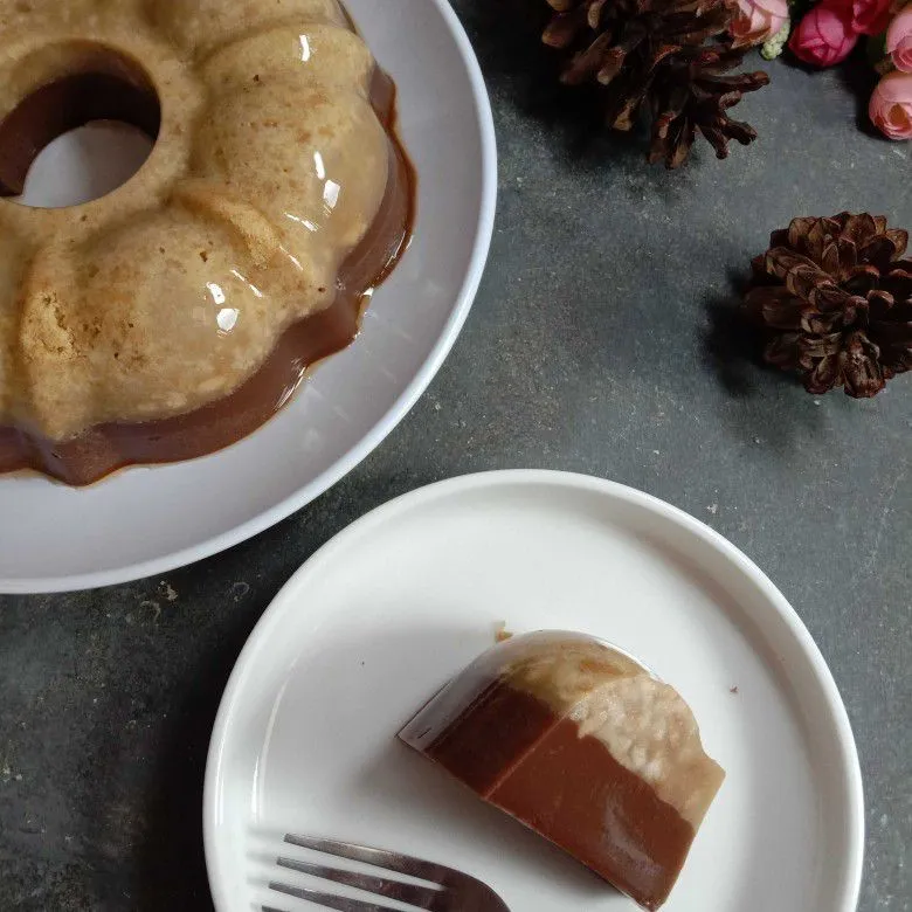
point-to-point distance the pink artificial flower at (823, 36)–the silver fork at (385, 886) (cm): 29.2
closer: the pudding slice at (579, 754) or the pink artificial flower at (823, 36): pudding slice
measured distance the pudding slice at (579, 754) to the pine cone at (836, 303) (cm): 15.2
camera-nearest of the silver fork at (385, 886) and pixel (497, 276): silver fork at (385, 886)
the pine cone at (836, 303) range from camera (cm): 42.4
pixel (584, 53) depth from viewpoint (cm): 43.6
